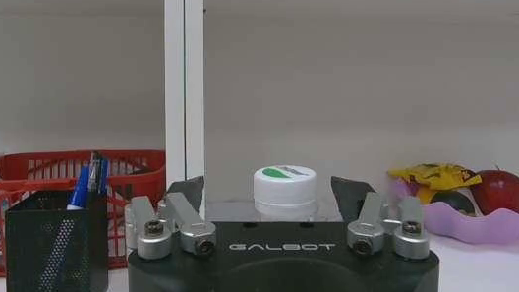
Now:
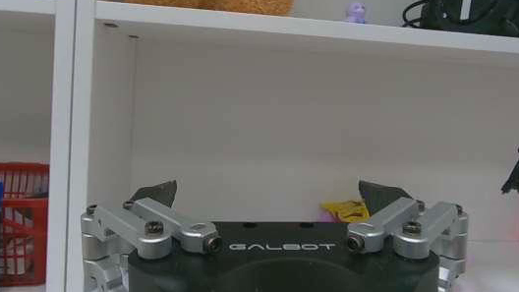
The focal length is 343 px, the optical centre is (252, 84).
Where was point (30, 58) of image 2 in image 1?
[94, 40]
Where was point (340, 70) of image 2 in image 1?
[399, 36]
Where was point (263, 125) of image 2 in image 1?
[329, 96]
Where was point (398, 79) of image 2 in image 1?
[454, 42]
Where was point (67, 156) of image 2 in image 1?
[183, 122]
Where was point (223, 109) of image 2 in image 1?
[289, 82]
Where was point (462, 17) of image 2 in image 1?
out of view
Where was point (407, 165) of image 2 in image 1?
[467, 127]
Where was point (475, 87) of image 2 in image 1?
out of view
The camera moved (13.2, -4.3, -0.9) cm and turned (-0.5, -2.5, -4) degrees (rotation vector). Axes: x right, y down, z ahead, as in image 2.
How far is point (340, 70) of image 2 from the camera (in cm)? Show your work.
In image 1: (399, 36)
Lens distortion: small
Without the rotation = (399, 36) rotated by (0.5, 2.5, 4) degrees = (420, 43)
Disparity in x = 420 − 340 = 80 px
Pixels from centre = 420 − 252 = 168 px
Depth = (focal length × move right − pixels from centre × move ahead) ÷ disparity = (343 × 13.2 − 168 × (-0.9)) ÷ 80 = (4527.6 − (-151.2)) ÷ 80 = 4678.8 ÷ 80 = 58.5 cm
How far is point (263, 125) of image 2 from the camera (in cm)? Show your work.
In image 1: (329, 96)
Lens distortion: small
Without the rotation = (329, 96) rotated by (0.5, 2.5, 4) degrees = (344, 99)
Disparity in x = 344 − 263 = 81 px
Pixels from centre = 344 − 252 = 92 px
Depth = (focal length × move right − pixels from centre × move ahead) ÷ disparity = (343 × 13.2 − 92 × (-0.9)) ÷ 81 = (4527.6 − (-82.8)) ÷ 81 = 4610.4 ÷ 81 = 56.9 cm
